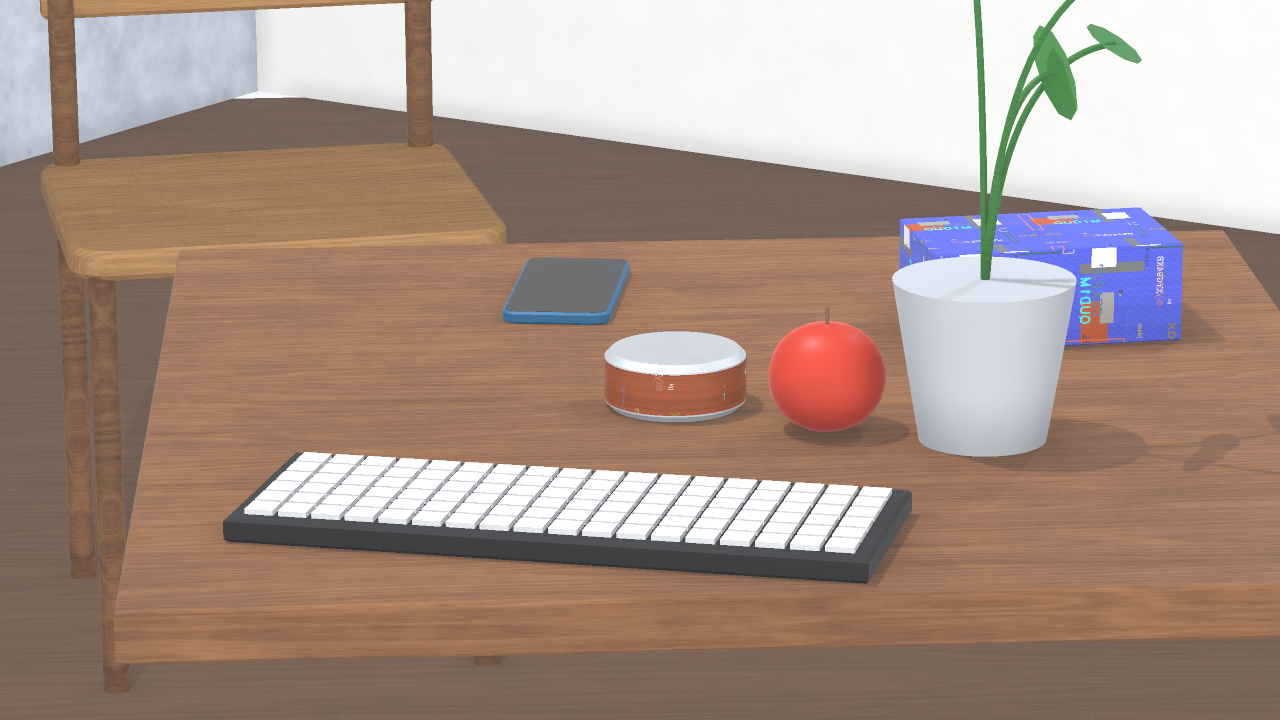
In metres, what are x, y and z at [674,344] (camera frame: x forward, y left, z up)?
(2.848, -0.021, 0.009)

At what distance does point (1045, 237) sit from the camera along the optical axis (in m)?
2.98

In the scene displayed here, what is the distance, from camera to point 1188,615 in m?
2.51

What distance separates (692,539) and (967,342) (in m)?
0.26

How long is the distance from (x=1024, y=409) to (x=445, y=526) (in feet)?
1.21

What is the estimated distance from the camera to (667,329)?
3016 mm

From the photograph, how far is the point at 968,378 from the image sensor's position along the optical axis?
272.0 centimetres

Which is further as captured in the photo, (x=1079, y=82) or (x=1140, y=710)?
(x=1079, y=82)

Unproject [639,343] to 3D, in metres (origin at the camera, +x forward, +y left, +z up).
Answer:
(2.851, 0.000, 0.010)

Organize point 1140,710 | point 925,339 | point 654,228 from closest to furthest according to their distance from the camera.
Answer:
point 925,339 < point 1140,710 < point 654,228

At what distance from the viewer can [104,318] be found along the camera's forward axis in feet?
15.38

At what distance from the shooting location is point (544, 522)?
2.57m

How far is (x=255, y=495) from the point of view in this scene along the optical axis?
2628 millimetres

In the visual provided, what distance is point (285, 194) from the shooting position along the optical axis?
4898 millimetres

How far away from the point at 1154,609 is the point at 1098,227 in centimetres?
54.2

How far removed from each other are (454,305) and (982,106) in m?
0.49

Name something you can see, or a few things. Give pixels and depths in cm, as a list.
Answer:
- can (675,376): 280.1 cm

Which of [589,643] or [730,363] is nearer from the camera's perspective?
[589,643]
